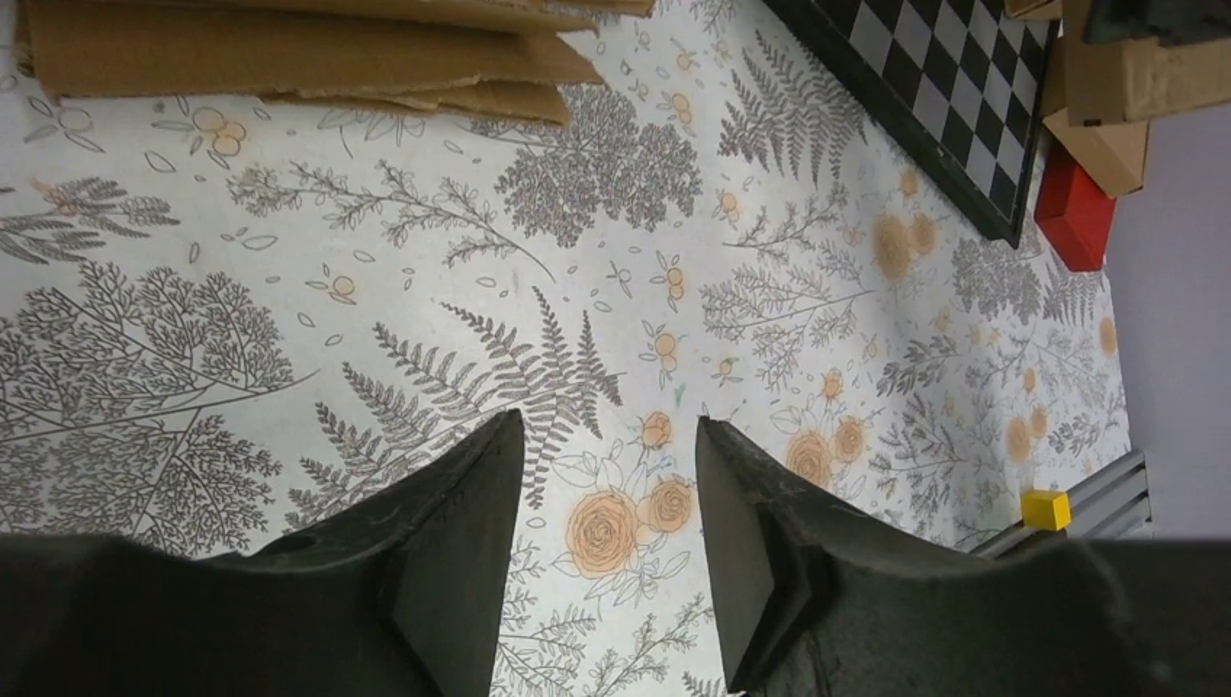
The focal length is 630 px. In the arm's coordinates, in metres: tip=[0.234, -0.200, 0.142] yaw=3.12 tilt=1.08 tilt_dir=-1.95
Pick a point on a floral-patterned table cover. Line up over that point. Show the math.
Floral-patterned table cover: at (309, 282)
Spot straight below the gripper: (439, 426)
Gap right in the image ≈ -0.052 m
Gap up in the image ≈ 0.054 m
Image right, in the arm's axes = (cos(yaw), sin(yaw)) = (cos(3.12), sin(3.12)) = (-1.000, 0.022)
Image up, in the arm's axes = (-sin(yaw), cos(yaw)) = (-0.022, -1.000)
Move = gap right × image right + gap up × image up = -0.052 × (-1.000, 0.022) + 0.054 × (-0.022, -1.000) = (0.051, -0.055) m
Goal = tip + move = (0.234, -0.200) + (0.051, -0.055) = (0.285, -0.255) m
Distance to move = √(0.051² + (-0.055)²) = 0.075 m
Lined up already (within 0.02 m)? 0.075 ≥ 0.02, so no
